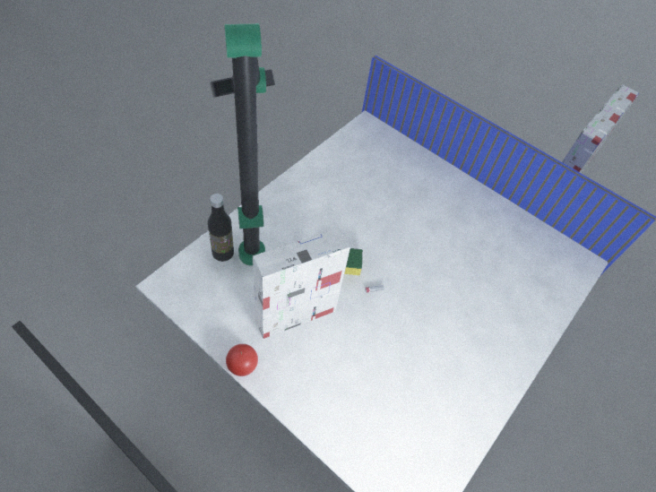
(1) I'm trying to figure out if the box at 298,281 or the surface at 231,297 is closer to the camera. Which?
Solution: The box at 298,281 is in front.
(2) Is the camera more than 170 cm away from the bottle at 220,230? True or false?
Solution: false
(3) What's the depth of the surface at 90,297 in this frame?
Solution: Somewhere near 210 cm.
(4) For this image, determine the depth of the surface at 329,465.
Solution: I'd say 115 cm.
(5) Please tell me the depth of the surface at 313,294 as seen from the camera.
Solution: The camera is 123 cm from the surface at 313,294.
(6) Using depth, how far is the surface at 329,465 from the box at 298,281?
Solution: Best guess: 41 cm.
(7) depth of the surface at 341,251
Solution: Around 113 cm.
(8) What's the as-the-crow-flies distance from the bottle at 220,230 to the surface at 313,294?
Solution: They're about 29 cm apart.
